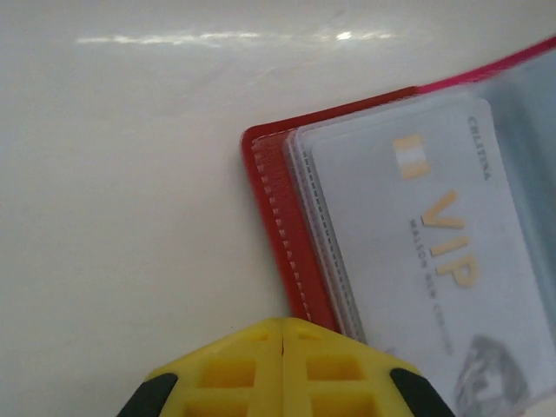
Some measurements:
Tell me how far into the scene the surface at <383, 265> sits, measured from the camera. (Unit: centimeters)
8.8

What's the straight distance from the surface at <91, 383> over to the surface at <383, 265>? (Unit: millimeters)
83

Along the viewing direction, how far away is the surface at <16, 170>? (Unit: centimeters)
8.9

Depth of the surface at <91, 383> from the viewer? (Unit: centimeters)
8.9

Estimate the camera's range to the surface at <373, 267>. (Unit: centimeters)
8.8

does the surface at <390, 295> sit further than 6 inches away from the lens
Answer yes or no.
no

